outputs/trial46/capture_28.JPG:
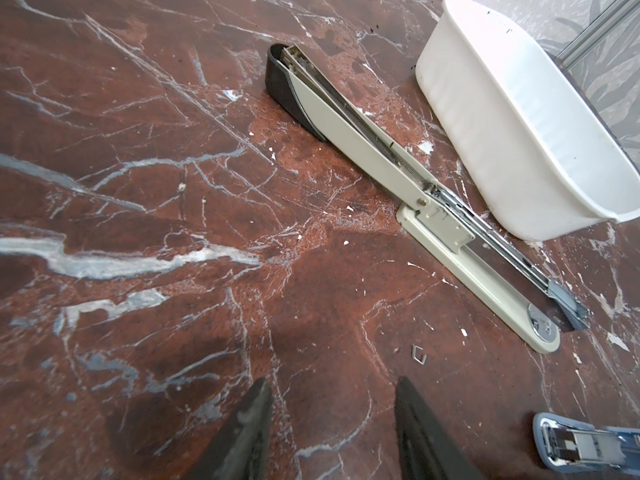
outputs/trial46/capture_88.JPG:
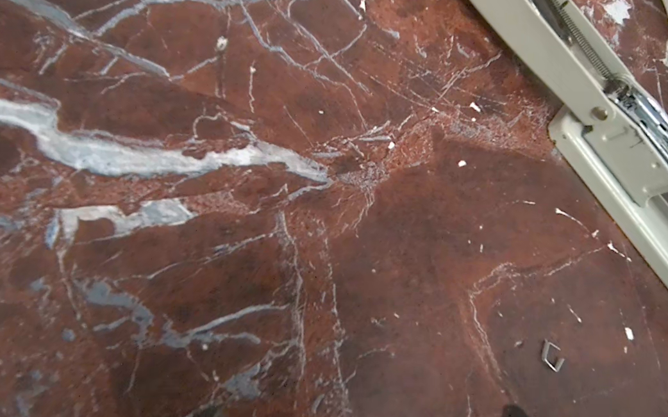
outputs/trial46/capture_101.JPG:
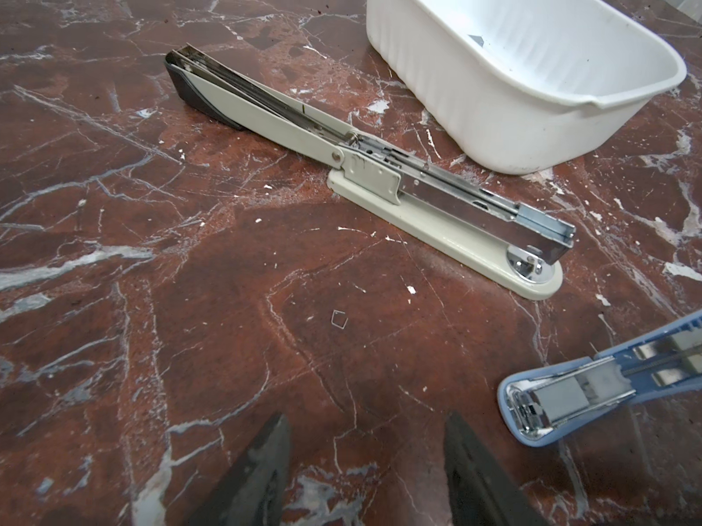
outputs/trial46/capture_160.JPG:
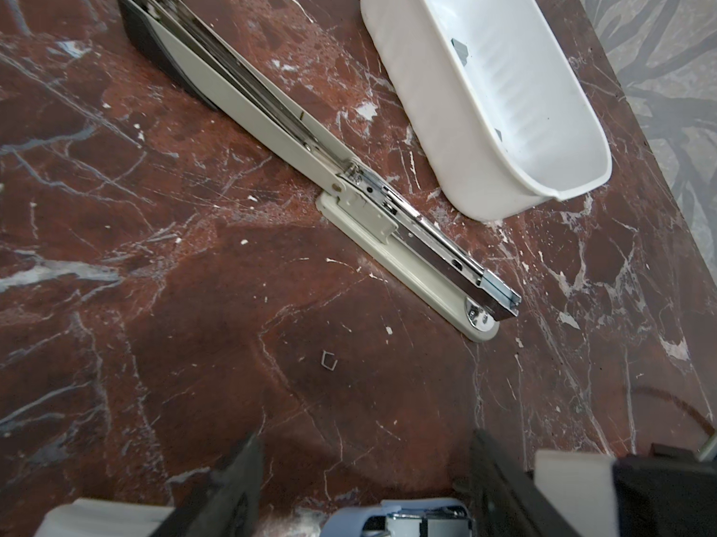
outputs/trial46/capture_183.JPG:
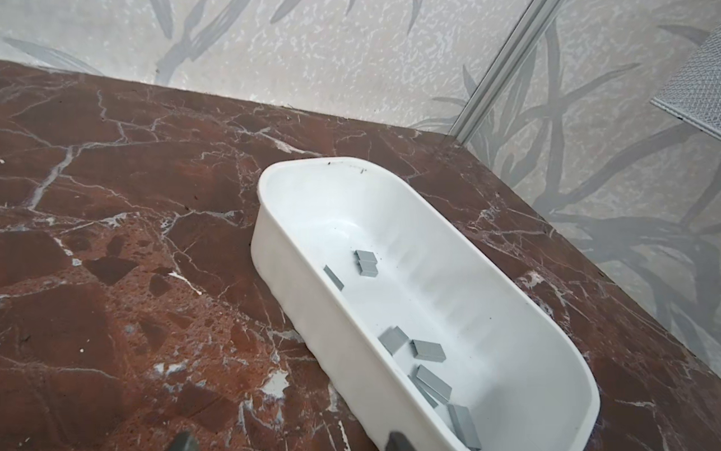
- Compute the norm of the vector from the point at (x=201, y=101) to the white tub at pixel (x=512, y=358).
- The distance is about 41.1cm.
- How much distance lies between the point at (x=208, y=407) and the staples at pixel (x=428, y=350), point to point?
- I get 17.3cm.
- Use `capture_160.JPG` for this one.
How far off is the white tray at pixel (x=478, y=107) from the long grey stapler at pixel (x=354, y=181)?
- Around 8.8cm, point to point.
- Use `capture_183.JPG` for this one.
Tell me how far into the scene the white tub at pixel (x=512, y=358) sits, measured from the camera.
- I'd estimate 31.5cm.
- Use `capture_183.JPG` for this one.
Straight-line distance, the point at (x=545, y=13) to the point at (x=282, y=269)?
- About 71.0cm, straight-line.
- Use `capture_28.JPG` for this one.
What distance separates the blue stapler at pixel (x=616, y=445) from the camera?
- 15.1cm, roughly.
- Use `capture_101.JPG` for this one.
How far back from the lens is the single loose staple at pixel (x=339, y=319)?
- I'd estimate 15.3cm.
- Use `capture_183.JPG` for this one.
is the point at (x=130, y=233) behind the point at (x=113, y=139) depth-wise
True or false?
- false
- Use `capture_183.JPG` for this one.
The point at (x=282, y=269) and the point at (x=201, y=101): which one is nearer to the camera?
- The point at (x=282, y=269) is nearer.
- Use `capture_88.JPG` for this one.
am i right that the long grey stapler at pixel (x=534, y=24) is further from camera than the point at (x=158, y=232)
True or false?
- true
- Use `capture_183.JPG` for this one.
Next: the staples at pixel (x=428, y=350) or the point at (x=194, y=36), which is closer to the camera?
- The staples at pixel (x=428, y=350), by the look of it.
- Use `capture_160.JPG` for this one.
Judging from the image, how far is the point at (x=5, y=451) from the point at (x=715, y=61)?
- About 88.3cm.
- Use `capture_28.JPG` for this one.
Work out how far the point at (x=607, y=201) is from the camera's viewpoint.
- Somewhere near 25.6cm.
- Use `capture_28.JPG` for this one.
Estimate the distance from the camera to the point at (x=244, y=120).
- It's roughly 18.6cm from the lens.
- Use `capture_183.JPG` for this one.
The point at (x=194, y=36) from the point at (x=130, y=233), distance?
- 30.5cm or so.
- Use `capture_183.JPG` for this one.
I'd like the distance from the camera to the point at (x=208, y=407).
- The point at (x=208, y=407) sits about 19.6cm away.
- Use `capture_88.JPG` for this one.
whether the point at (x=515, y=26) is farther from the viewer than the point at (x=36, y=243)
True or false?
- true
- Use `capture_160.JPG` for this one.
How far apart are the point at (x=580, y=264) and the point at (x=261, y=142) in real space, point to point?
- Just about 31.8cm.
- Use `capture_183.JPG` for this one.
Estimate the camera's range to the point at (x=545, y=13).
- The camera is 73.8cm from the point at (x=545, y=13).
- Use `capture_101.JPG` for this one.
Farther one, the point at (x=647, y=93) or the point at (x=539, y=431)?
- The point at (x=647, y=93) is more distant.
